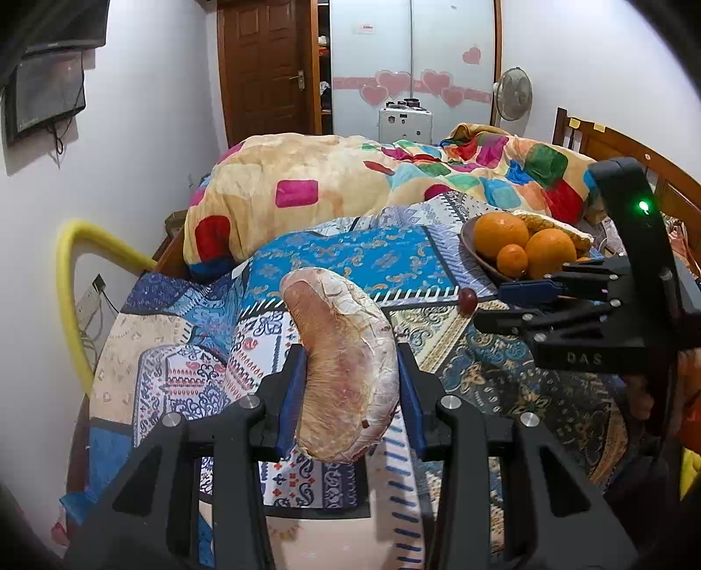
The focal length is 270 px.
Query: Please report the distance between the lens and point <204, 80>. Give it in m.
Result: 1.661 m
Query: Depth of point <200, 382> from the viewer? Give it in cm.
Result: 25.1 cm
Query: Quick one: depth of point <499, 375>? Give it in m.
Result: 0.172 m
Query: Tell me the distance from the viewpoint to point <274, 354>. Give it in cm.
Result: 19.9 cm
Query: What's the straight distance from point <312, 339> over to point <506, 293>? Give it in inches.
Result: 6.7 in
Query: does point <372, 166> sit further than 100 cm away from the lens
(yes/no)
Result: no
